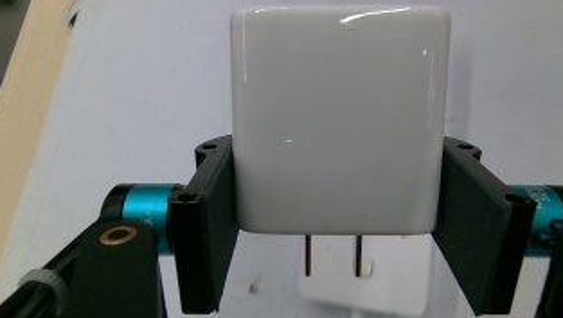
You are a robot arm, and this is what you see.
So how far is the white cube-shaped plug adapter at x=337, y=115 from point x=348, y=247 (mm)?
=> 203
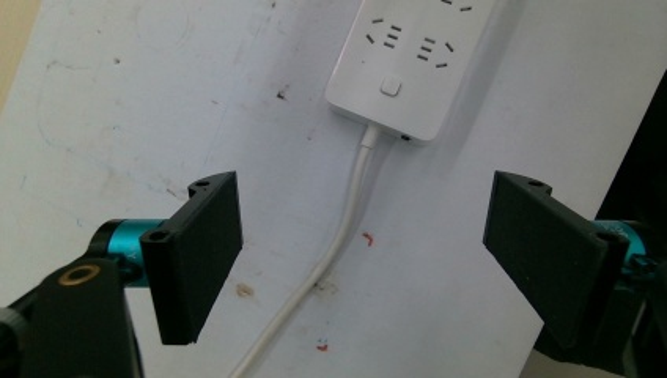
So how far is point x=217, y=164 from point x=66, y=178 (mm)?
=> 146
